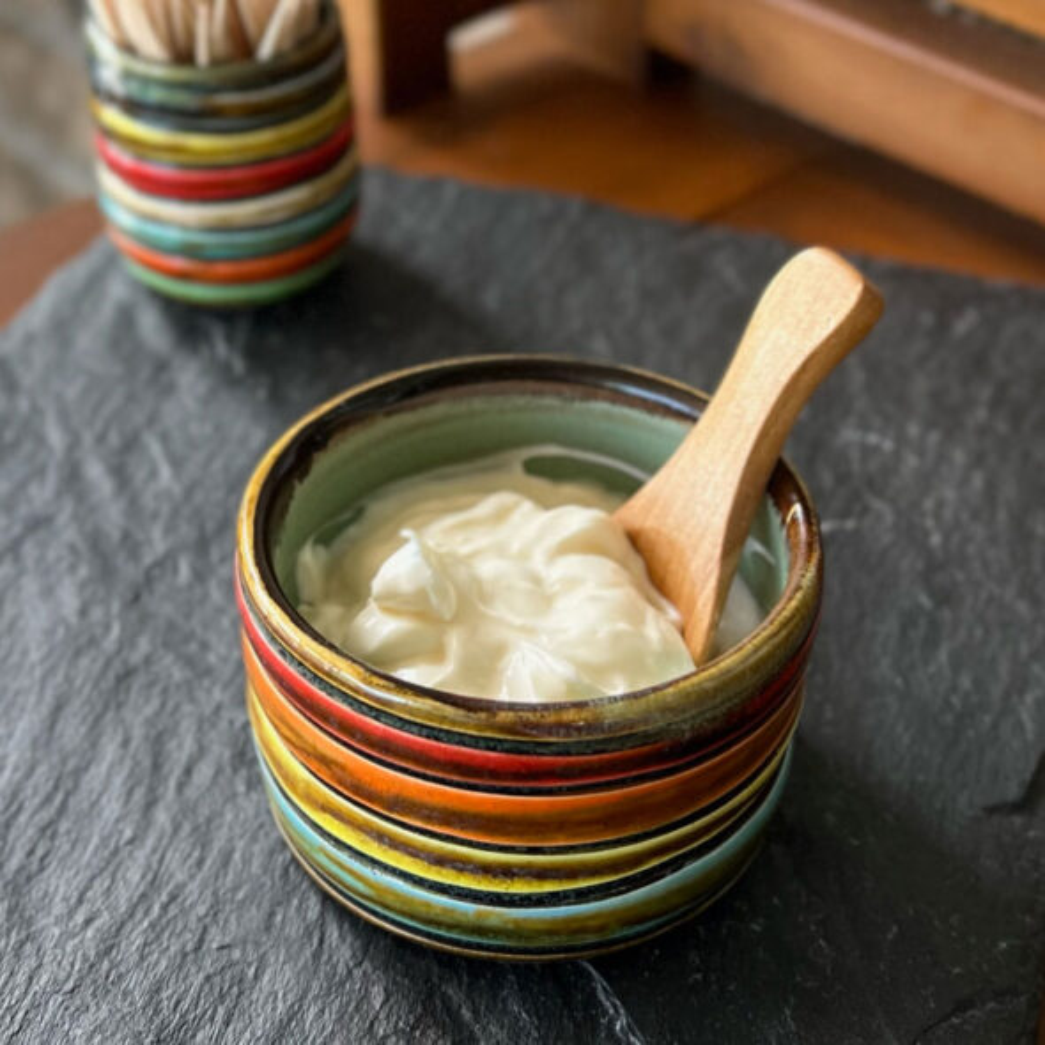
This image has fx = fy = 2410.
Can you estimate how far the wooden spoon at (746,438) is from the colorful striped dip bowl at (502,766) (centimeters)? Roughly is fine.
7

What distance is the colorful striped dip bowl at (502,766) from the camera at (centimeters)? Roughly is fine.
32

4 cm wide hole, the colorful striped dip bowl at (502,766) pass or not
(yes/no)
no

